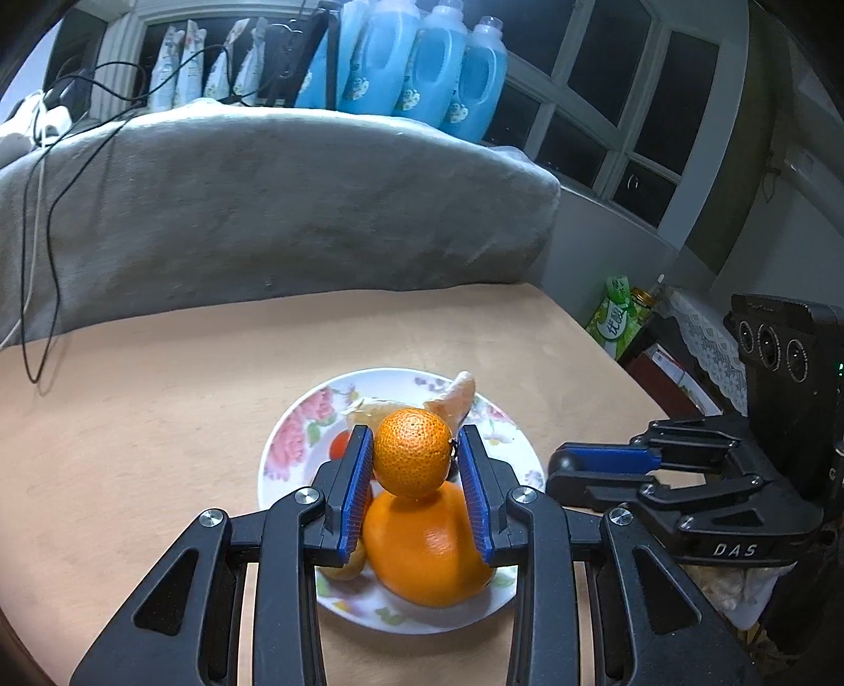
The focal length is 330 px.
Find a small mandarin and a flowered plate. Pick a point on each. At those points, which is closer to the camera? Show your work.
Small mandarin: at (412, 453), depth ~ 11.0 cm
Flowered plate: at (296, 438), depth ~ 18.6 cm
Comparison: 11.0 < 18.6
Closer: small mandarin
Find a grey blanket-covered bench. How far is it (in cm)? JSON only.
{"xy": [264, 211], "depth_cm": 24.6}
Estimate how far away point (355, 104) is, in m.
0.420
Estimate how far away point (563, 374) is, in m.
0.341
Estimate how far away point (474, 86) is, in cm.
45.9
